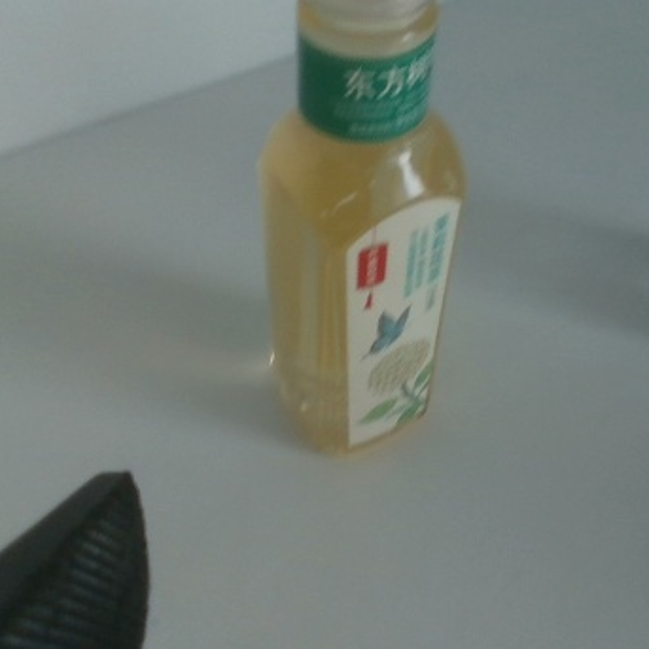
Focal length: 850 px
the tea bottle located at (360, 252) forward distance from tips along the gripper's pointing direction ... 16cm
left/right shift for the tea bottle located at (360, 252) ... 1cm left
